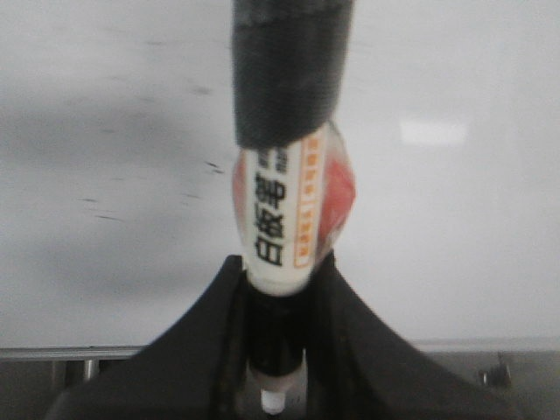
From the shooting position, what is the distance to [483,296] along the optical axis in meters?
0.26

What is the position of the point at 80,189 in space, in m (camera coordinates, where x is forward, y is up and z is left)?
(0.190, 0.001, 0.088)

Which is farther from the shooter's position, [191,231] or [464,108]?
[191,231]

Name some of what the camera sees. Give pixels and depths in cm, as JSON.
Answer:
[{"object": "whiteboard", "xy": [455, 245], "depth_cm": 22.0}, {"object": "white marker", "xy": [284, 210], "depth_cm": 8.8}]

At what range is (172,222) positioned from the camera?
20.8 centimetres

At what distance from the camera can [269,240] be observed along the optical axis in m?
0.09

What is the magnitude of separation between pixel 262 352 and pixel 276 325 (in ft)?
0.03

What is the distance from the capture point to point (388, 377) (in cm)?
6.7

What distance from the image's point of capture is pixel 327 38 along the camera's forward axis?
0.07m

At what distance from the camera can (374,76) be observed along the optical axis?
15.1 cm

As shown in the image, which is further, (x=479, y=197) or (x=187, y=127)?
(x=479, y=197)

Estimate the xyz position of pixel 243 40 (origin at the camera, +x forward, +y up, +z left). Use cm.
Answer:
(7.4, 2.6, 0.6)

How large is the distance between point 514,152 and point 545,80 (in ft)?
0.11

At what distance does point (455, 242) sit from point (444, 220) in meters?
0.02

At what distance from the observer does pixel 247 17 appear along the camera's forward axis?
7.2cm

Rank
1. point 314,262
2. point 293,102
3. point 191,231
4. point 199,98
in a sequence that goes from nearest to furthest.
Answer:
point 293,102, point 314,262, point 199,98, point 191,231

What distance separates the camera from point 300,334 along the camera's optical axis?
107 mm

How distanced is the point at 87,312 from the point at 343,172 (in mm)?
233
